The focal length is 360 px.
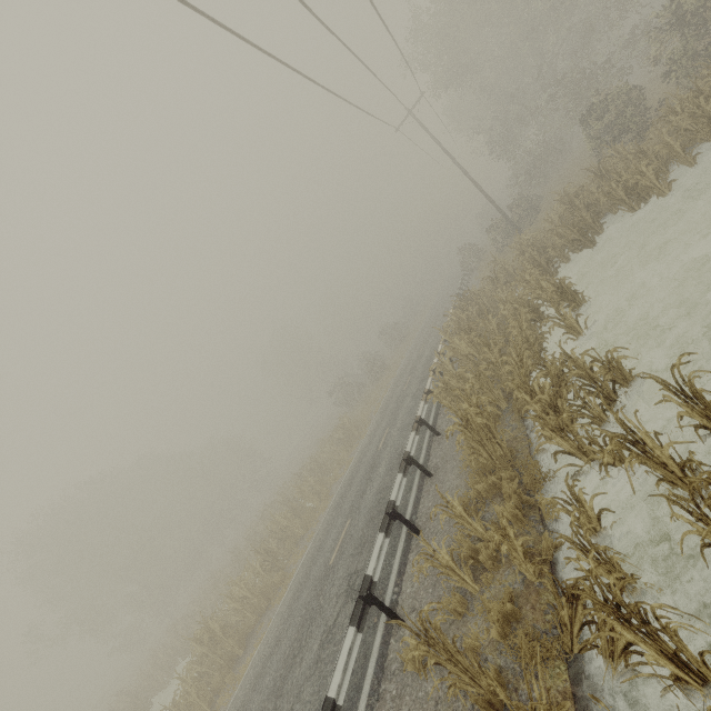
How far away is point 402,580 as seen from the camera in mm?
7551

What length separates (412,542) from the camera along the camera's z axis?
27.3 ft

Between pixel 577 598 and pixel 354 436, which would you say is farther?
pixel 354 436

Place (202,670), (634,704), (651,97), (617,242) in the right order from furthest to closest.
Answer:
(651,97)
(202,670)
(617,242)
(634,704)

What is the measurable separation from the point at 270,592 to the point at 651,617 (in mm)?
14525

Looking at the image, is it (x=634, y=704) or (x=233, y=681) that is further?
(x=233, y=681)

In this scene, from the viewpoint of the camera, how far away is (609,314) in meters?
9.92

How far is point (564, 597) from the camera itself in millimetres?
3881

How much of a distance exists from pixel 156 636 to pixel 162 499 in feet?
54.6

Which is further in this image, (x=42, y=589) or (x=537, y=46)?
(x=42, y=589)

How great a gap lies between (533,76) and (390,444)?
29.5 m

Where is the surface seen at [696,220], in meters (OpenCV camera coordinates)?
(8.98, -3.56, 9.38)

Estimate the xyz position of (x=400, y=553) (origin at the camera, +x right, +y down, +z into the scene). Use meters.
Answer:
(1.04, 4.58, 8.21)

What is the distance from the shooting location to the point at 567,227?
13.0 m

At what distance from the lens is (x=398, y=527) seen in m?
9.21

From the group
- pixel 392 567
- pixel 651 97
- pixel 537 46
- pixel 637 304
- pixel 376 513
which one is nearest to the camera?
pixel 392 567

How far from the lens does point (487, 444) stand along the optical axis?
7.34 m

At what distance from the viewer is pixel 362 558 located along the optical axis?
9516 millimetres
